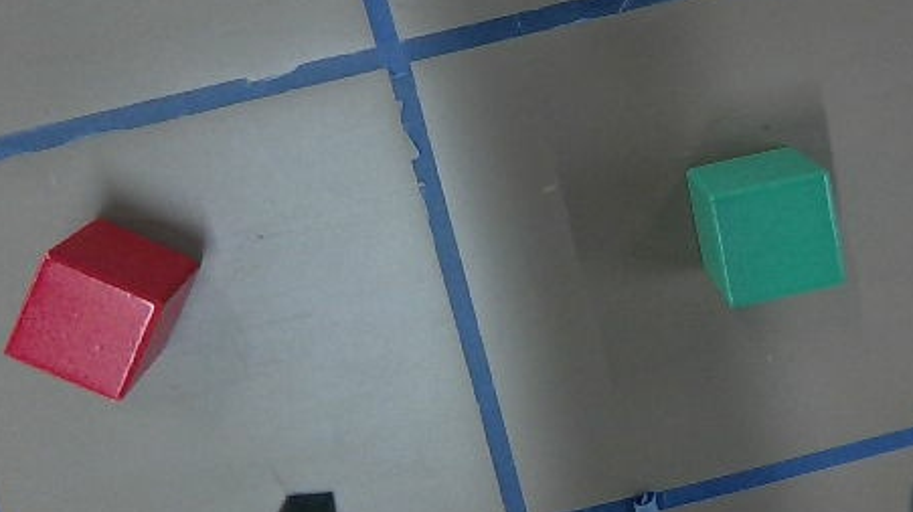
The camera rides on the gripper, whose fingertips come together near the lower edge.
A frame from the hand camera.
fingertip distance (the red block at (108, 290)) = 28 cm
